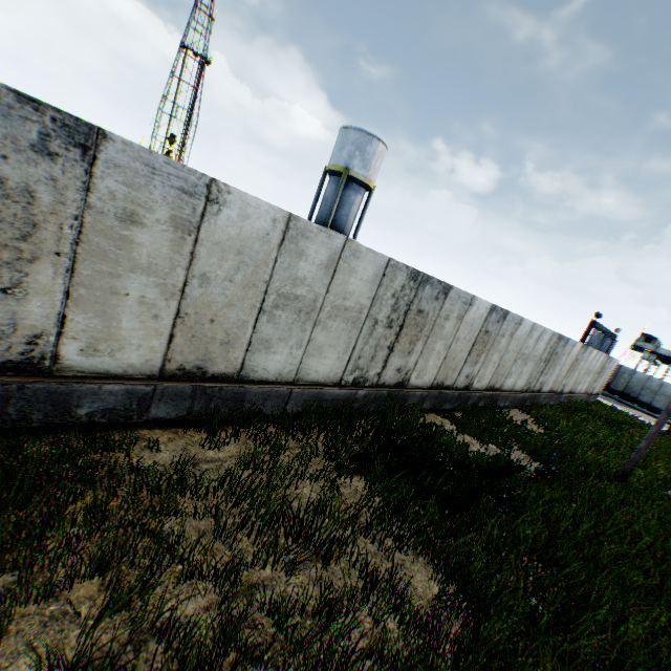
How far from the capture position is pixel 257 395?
611cm

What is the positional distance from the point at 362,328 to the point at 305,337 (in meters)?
1.40

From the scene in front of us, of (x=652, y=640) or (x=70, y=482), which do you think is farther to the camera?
(x=652, y=640)

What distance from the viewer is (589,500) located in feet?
26.8

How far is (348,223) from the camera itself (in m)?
27.6

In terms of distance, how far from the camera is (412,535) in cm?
475

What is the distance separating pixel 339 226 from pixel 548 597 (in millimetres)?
26093

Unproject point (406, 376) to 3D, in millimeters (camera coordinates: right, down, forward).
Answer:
(1865, 1092, 8844)

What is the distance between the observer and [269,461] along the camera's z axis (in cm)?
499

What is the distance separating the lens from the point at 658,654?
4078 mm

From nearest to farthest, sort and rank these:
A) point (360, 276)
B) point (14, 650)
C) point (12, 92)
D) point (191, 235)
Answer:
1. point (14, 650)
2. point (12, 92)
3. point (191, 235)
4. point (360, 276)

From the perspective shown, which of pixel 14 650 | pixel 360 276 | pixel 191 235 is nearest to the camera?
pixel 14 650

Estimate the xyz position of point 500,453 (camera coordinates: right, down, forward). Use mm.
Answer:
(4399, 3142, 8938)

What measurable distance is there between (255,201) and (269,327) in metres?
2.01

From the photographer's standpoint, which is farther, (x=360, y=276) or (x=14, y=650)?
(x=360, y=276)

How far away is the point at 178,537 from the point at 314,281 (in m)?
4.07

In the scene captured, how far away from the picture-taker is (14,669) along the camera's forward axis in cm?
237

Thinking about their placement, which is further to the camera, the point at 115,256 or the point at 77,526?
the point at 115,256

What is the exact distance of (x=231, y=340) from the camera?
5391 mm

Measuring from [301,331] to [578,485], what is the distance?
831cm

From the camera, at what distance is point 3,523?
295 cm

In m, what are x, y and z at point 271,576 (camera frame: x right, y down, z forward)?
(-0.71, 2.64, 3.69)

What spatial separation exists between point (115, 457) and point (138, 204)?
10.1 ft
